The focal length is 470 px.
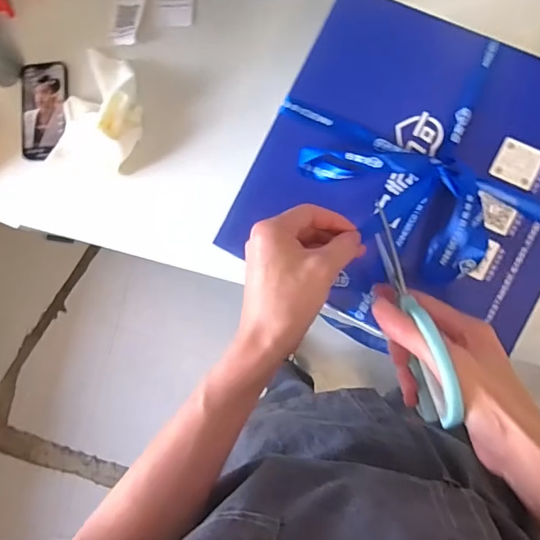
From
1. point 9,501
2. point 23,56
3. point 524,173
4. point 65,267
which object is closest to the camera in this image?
point 524,173

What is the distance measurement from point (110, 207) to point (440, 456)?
538 millimetres

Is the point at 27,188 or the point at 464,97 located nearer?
the point at 464,97

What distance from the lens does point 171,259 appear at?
72.1cm

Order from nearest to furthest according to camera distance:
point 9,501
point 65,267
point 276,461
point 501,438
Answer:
point 501,438 → point 276,461 → point 9,501 → point 65,267

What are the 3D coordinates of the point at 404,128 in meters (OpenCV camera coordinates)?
(0.130, -0.140, 0.467)

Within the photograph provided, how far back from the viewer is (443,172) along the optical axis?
1.448ft

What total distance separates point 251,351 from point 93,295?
1.206 meters

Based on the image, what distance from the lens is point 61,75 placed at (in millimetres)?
674

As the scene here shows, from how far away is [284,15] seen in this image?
0.674 metres

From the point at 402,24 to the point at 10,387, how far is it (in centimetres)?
154.9

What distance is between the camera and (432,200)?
45.2cm

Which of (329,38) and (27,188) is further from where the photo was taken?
(27,188)

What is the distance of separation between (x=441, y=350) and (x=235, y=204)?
0.803 feet

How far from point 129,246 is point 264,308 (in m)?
0.439

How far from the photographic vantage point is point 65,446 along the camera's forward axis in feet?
4.746

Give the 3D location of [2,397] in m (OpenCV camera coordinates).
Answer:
(-0.882, 0.417, 1.481)

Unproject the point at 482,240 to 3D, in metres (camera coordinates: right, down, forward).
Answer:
(0.180, -0.027, 0.418)

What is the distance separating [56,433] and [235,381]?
1.373 m

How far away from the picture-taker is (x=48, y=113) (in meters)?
0.681

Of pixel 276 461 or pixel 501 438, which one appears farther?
pixel 276 461

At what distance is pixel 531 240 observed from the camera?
1.509ft

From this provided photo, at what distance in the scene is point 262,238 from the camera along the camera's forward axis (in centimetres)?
36.4
